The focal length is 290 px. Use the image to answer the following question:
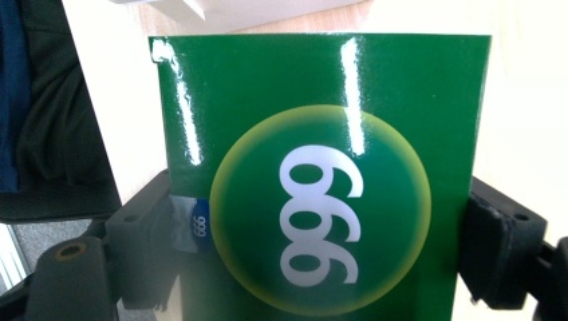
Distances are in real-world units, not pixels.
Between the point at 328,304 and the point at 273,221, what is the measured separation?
2.8 cm

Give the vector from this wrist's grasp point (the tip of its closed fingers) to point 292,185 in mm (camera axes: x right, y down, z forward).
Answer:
(-7, -2, -40)

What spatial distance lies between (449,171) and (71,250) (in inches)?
3.53

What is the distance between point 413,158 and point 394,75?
0.066ft

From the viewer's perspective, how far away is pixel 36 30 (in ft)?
0.96

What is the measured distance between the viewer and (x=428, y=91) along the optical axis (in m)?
0.07

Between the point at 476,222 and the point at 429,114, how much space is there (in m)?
0.03

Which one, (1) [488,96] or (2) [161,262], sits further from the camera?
(1) [488,96]

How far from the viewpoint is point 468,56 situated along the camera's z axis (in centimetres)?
6.4

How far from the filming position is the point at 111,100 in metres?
0.24

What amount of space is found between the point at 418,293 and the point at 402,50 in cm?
6.3

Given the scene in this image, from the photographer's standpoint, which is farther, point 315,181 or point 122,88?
point 122,88

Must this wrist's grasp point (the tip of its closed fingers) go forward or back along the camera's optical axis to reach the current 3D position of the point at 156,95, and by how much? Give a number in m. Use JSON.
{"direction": "forward", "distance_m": 0.127}

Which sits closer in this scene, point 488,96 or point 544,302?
point 544,302

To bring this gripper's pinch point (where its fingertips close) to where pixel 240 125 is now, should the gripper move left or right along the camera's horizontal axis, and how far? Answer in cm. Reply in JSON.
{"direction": "left", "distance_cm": 1.9}

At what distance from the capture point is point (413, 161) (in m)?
0.07

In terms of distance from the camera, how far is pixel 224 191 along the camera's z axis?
0.241 ft

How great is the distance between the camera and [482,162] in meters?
0.24

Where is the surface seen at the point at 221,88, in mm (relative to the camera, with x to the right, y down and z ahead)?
(-14, -17, 68)

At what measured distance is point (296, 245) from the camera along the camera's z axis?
7.5 centimetres

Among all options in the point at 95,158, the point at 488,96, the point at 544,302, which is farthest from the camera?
the point at 95,158

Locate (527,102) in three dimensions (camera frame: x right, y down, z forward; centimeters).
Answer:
(19.8, -4.8, 23.4)

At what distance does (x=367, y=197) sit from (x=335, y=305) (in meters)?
0.03

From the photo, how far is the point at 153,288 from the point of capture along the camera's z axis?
69mm

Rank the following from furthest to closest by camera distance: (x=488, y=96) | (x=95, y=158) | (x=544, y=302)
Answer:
1. (x=95, y=158)
2. (x=488, y=96)
3. (x=544, y=302)

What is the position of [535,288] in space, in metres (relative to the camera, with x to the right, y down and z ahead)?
(0.057, 0.029, 0.065)

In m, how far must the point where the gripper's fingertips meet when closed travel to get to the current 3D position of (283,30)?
0.16
